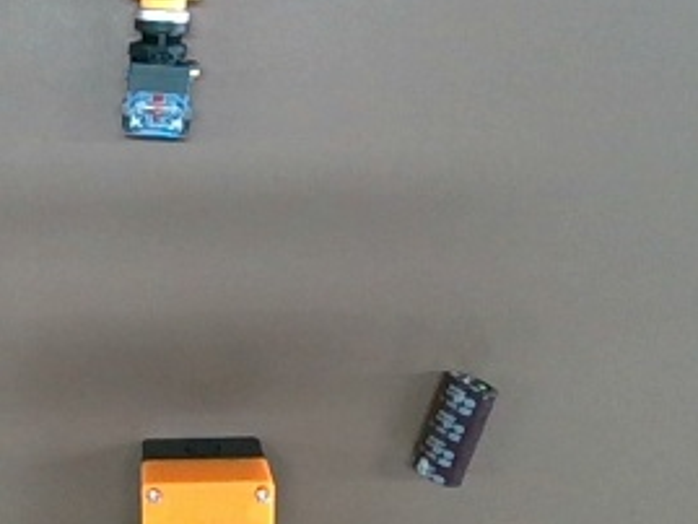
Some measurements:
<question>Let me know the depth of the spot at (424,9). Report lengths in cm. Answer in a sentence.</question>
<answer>From the viewpoint of this photo, the spot at (424,9) is 56.6 cm away.</answer>
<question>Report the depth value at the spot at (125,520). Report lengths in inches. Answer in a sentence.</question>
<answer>The spot at (125,520) is at a depth of 23.6 in.</answer>
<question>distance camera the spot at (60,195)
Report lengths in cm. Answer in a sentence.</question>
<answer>The distance from the camera to the spot at (60,195) is 54.8 cm.</answer>
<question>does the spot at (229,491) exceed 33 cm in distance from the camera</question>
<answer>Yes</answer>
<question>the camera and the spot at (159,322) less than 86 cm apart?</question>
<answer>Yes</answer>
